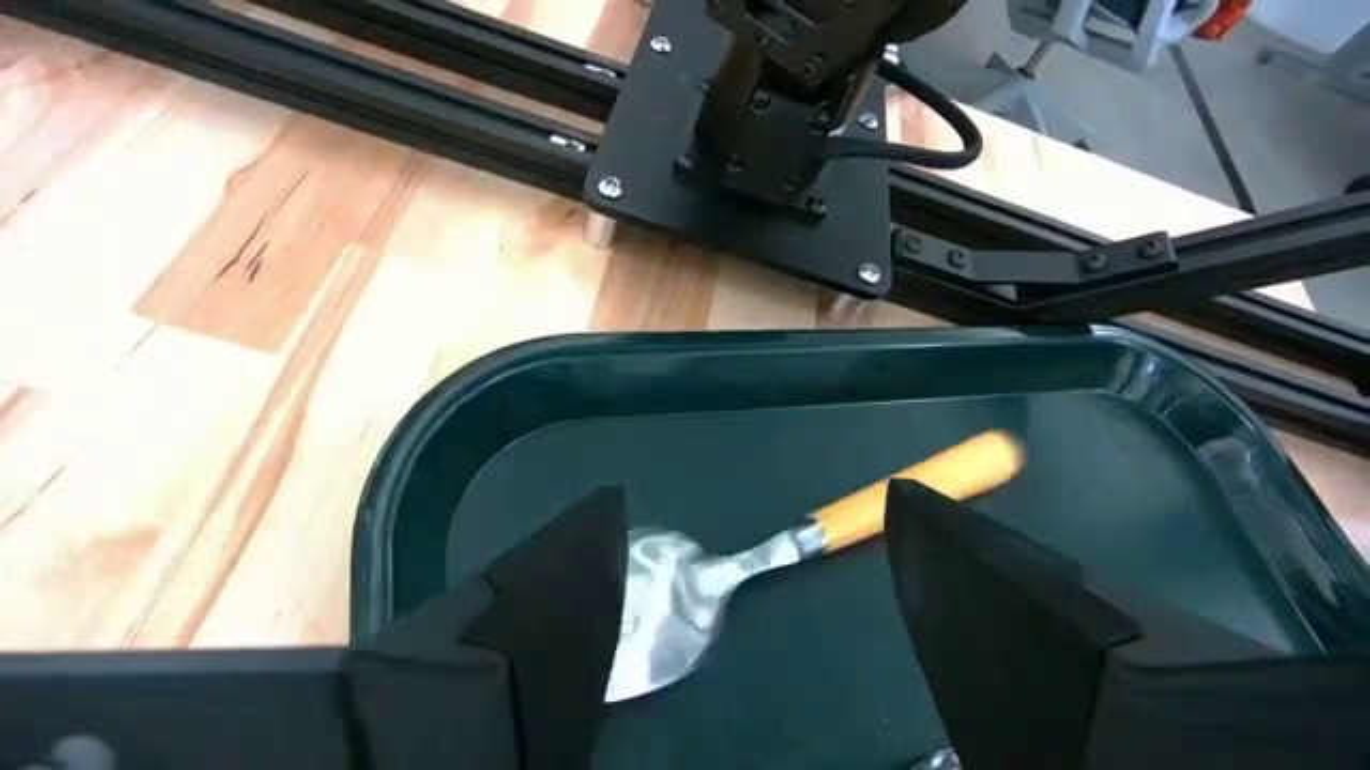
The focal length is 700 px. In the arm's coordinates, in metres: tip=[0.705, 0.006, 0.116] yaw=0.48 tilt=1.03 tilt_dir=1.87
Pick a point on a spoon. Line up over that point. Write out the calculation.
Spoon: pixel (739, 565)
Spot straight below the gripper: (623, 684)
Gap right in the picture ~ 0.033 m
Gap up in the picture ~ 0.037 m
Picture right, in the arm's axes = (cos(yaw), sin(yaw)) = (cos(0.48), sin(0.48)) = (0.887, 0.462)
Picture up, in the arm's axes = (-sin(yaw), cos(yaw)) = (-0.462, 0.887)
Move = gap right * picture right + gap up * picture up = 0.033 * (0.887, 0.462) + 0.037 * (-0.462, 0.887) = (0.012, 0.048) m
Goal = tip + move = (0.705, 0.006) + (0.012, 0.048) = (0.717, 0.054) m
Distance to move = sqrt(0.012**2 + 0.048**2) = 0.049 m
Already lined up (within 0.02 m)? 0.049 >= 0.02, so no
